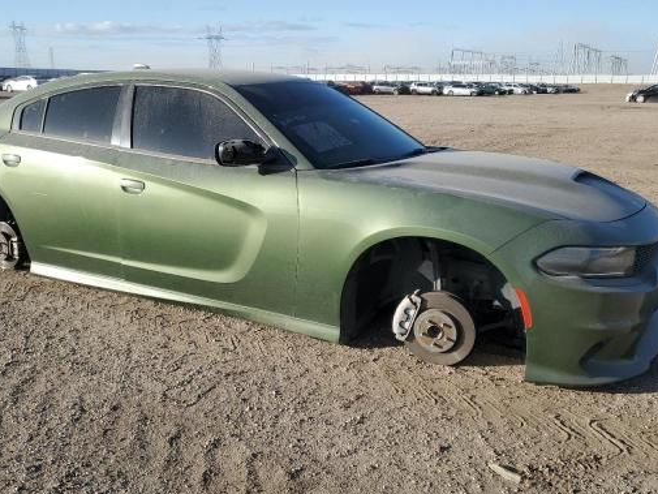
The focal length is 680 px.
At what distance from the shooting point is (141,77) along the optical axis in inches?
167

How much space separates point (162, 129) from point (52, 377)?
5.12ft

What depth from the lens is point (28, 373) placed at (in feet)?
11.4

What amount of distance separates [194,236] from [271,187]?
1.83 feet

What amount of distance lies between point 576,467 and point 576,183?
1651 mm

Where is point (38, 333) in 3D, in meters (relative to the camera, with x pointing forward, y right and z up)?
(4.01, -1.73, -0.51)

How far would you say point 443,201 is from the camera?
332 cm

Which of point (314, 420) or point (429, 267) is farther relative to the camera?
point (429, 267)

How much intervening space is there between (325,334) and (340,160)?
99 centimetres

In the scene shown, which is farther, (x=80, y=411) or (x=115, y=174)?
(x=115, y=174)

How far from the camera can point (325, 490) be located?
256 centimetres

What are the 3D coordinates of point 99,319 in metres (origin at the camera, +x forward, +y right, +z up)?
(4.24, -1.44, -0.46)

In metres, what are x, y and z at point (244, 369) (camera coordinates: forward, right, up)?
(3.58, -0.45, -0.65)

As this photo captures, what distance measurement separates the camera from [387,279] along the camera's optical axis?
3.88m

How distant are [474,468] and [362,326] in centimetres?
127

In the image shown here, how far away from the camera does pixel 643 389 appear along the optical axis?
342 centimetres

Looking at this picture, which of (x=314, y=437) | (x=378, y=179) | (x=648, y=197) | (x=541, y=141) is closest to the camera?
(x=314, y=437)

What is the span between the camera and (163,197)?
12.8ft

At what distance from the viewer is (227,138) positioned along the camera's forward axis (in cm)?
390

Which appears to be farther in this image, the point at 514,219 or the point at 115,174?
the point at 115,174

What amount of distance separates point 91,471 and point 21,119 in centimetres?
288

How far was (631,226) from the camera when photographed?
10.9 ft

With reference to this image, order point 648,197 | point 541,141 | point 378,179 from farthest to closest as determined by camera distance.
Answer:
1. point 541,141
2. point 648,197
3. point 378,179
